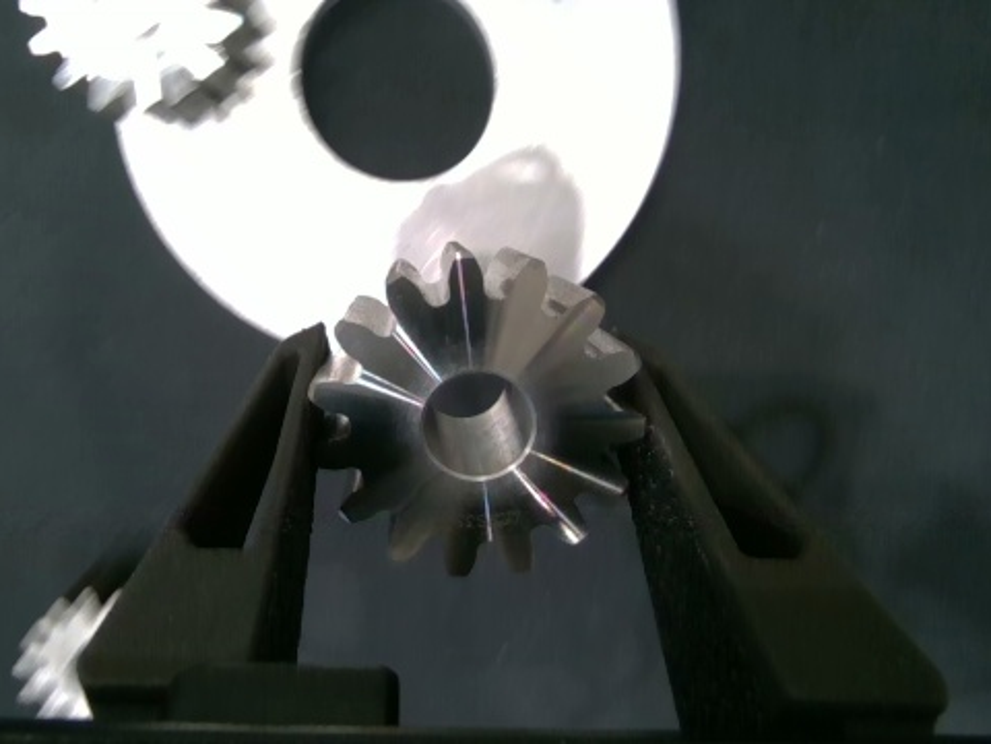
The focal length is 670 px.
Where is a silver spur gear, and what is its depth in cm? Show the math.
Pixel: (469, 426)
Opposite edges: (352, 304), (576, 496)
Apparent size = √((576 − 352)² + (496 − 304)²) = 295 px
Real size ≈ 4.4 cm
Depth = focal length × real size / apparent size = 670 × 4.4 / 295 = 10.0 cm
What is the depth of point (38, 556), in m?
0.196
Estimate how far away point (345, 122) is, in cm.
17.1
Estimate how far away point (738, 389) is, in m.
0.189
